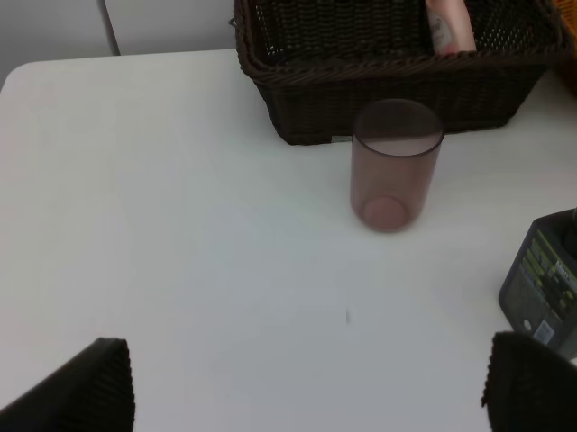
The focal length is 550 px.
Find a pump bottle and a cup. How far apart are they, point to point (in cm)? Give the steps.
Pump bottle: at (544, 288), depth ~ 36.3 cm
Cup: at (395, 167), depth ~ 40.9 cm
Difference in the image plane ~ 12.2 cm
Depth difference = 40.9 - 36.3 = 4.6 cm
Straight-line distance = sqrt(difference in the image plane**2 + depth difference**2) = sqrt(12.2**2 + 4.6**2) = 13.0 cm
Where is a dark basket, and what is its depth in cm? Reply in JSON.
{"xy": [315, 108], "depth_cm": 51.0}
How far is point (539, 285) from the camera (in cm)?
36.8
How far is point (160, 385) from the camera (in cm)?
39.6
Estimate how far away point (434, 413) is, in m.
0.38
